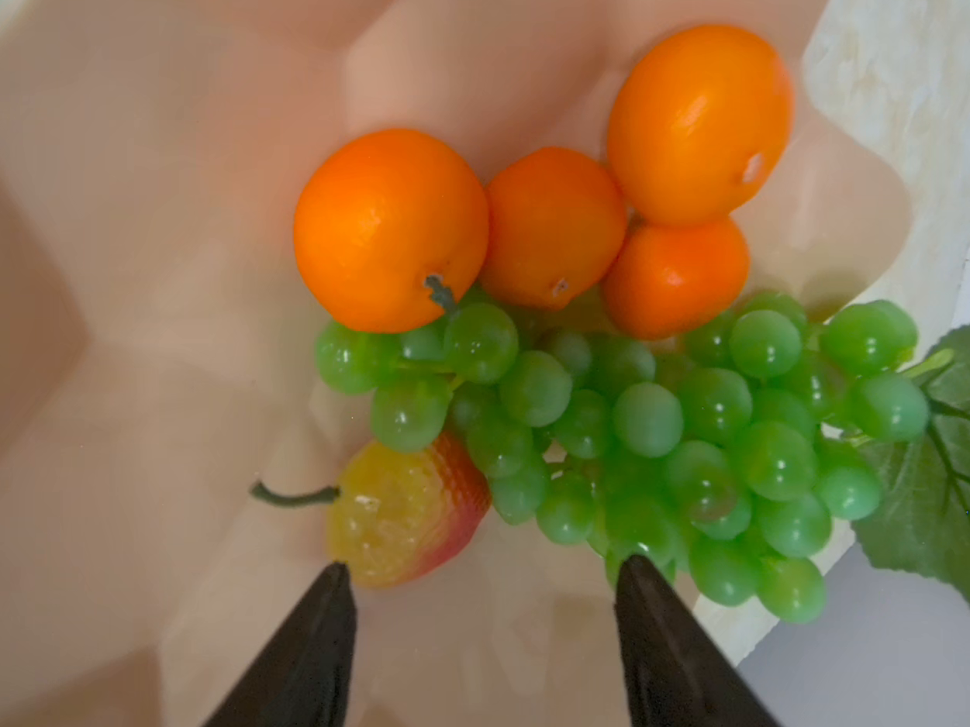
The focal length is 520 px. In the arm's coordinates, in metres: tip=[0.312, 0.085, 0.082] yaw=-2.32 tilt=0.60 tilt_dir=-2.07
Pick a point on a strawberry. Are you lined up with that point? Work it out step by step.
Strawberry: at (398, 525)
Spot straight below the gripper: (398, 468)
Error right in the image ≈ -0.001 m
Error up in the image ≈ -0.013 m
Image right, in the arm's axes = (cos(yaw), sin(yaw)) = (cos(-2.32), sin(-2.32)) = (-0.681, -0.732)
Image up, in the arm's axes = (-sin(yaw), cos(yaw)) = (0.732, -0.681)
Move = error right × image right + error up × image up = -0.001 × (-0.681, -0.732) + (-0.013) × (0.732, -0.681) = (-0.009, 0.010) m
New position = tip + move = (0.312, 0.085) + (-0.009, 0.010) = (0.303, 0.095) m
Distance to move = √((-0.009)² + 0.010²) = 0.013 m
Lined up (within 0.02 m)? 0.013 < 0.02, so yes
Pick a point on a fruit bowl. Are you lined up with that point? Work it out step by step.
Fruit bowl: at (84, 250)
Spot straight below the gripper: (398, 468)
Error right in the image ≈ -0.051 m
Error up in the image ≈ 0.058 m
Image right, in the arm's axes = (cos(yaw), sin(yaw)) = (cos(-2.32), sin(-2.32)) = (-0.681, -0.732)
Image up, in the arm's axes = (-sin(yaw), cos(yaw)) = (0.732, -0.681)
Move = error right × image right + error up × image up = -0.051 × (-0.681, -0.732) + 0.058 × (0.732, -0.681) = (0.077, -0.002) m
New position = tip + move = (0.312, 0.085) + (0.077, -0.002) = (0.389, 0.083) m
Distance to move = √(0.077² + (-0.002)²) = 0.077 m
Lined up (within 0.02 m)? 0.077 ≥ 0.02, so no
